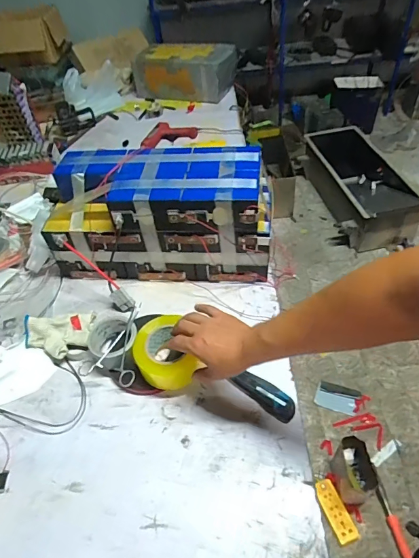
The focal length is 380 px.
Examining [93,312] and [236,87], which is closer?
[93,312]

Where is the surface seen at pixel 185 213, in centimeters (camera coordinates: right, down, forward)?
(-4.8, -12.8, 75.0)

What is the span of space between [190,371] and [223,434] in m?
0.119

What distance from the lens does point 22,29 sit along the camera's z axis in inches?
61.07

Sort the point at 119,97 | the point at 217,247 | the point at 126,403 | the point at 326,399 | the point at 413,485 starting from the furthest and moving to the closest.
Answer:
the point at 119,97
the point at 326,399
the point at 413,485
the point at 217,247
the point at 126,403

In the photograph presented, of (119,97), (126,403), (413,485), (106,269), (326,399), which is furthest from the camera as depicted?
(119,97)

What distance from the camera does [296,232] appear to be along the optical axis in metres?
2.033

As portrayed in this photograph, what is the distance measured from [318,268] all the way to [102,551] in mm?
1576

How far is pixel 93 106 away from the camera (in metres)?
1.560

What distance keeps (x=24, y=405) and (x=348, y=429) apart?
1.078 metres

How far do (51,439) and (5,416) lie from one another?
4.22 inches

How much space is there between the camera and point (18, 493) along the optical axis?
623 millimetres

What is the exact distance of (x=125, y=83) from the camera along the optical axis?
5.573 feet

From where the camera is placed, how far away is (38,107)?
1488mm

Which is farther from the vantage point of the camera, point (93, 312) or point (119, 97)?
point (119, 97)

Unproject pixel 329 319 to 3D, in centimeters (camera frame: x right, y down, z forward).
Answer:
(13.4, 4.5, 42.7)

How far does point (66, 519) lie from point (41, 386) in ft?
0.823

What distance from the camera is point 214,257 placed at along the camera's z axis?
2.731ft

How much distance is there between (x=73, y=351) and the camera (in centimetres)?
78.0

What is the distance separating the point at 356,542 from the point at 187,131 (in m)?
1.431

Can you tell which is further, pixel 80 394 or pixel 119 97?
pixel 119 97

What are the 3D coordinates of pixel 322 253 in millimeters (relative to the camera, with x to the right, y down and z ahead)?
(577, -132, 1946)

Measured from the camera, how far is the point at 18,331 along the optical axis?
841 millimetres
